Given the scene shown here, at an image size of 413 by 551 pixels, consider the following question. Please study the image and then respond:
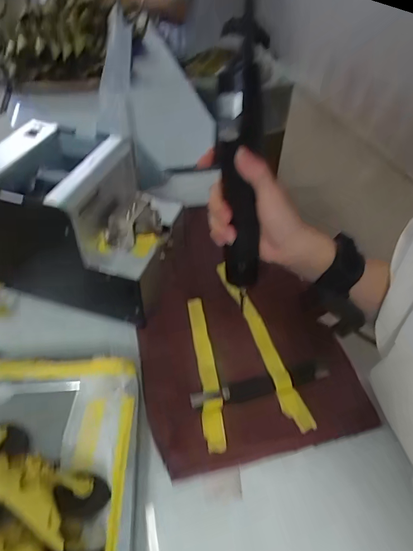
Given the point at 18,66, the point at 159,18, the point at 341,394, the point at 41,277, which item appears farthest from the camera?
the point at 159,18

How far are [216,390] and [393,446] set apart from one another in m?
0.162

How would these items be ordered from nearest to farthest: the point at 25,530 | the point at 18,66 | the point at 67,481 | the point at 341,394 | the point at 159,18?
the point at 25,530
the point at 67,481
the point at 341,394
the point at 18,66
the point at 159,18

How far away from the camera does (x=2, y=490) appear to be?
26.4 cm

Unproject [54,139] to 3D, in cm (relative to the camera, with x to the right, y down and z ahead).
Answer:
(-16.2, -14.5, 40.7)

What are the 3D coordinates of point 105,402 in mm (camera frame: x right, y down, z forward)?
(-91, 114, 342)

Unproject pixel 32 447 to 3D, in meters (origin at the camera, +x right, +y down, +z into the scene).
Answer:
(-0.148, 0.146, 0.324)

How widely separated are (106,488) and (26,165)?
293mm

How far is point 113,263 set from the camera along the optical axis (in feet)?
1.176

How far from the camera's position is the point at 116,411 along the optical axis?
33.5 cm

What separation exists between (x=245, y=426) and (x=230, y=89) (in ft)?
0.929

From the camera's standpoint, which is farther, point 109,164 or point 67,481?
point 109,164

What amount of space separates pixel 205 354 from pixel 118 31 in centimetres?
42.4

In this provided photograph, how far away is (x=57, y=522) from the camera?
25.3 centimetres

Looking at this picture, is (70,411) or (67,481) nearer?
(67,481)

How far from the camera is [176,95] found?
1225 millimetres

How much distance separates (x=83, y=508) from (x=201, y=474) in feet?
0.300

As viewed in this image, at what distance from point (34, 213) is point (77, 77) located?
2.069 feet

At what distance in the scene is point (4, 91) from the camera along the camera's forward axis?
779mm

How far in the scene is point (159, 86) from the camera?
3.697ft

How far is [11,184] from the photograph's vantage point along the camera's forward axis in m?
0.366

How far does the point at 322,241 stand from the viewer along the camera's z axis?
0.368m

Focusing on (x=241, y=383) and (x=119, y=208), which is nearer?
(x=241, y=383)
